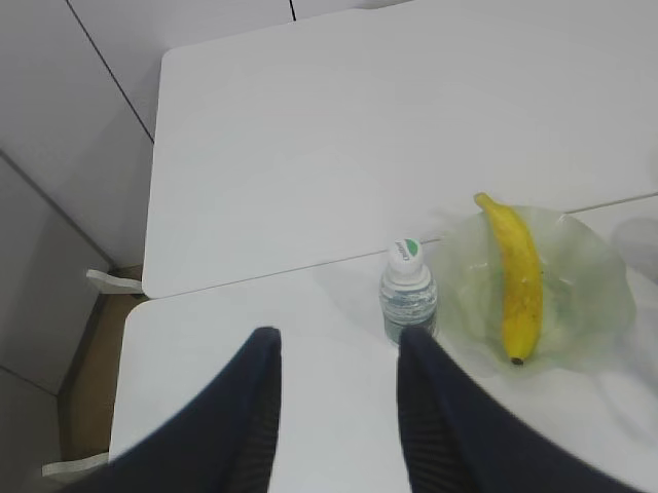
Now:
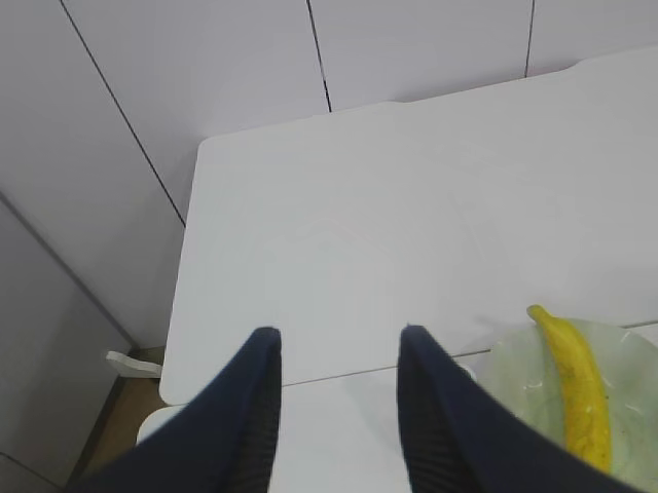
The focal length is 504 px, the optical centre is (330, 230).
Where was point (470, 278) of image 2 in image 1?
[428, 177]
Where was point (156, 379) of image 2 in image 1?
[137, 294]
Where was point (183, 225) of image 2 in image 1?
[151, 141]
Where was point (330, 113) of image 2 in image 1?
[294, 22]
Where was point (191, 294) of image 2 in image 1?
[166, 201]
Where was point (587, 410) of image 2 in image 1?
[523, 280]
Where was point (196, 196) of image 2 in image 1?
[164, 109]
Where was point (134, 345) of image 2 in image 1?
[113, 264]
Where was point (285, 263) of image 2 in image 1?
[255, 170]
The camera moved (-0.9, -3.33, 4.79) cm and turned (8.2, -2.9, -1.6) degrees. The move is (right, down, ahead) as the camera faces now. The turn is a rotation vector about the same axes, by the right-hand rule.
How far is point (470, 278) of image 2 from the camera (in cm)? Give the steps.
Same point in image 1: (428, 177)
Lens distortion: small
Without the rotation = (428, 177) rotated by (-8.2, 2.9, 1.6) degrees = (455, 252)
Disparity in y = 252 - 278 = -26 px
Pixels from centre = 252 - 230 = 22 px
Depth = (focal length · move down - pixels from centre · move ahead) / disparity = (504 · (-3.33) - 22 · 4.79) / (-26) = (-1678.32 - 105.38) / (-26) = -1783.7 / (-26) = 68.6 cm
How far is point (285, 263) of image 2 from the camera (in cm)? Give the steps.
Same point in image 1: (255, 170)
Lens distortion: small
Without the rotation = (255, 170) rotated by (-8.2, 2.9, 1.6) degrees = (282, 241)
Disparity in y = 241 - 263 = -22 px
Pixels from centre = 241 - 230 = 11 px
Depth = (focal length · move down - pixels from centre · move ahead) / disparity = (504 · (-3.33) - 11 · 4.79) / (-22) = (-1678.32 - 52.69) / (-22) = -1731.01 / (-22) = 78.7 cm
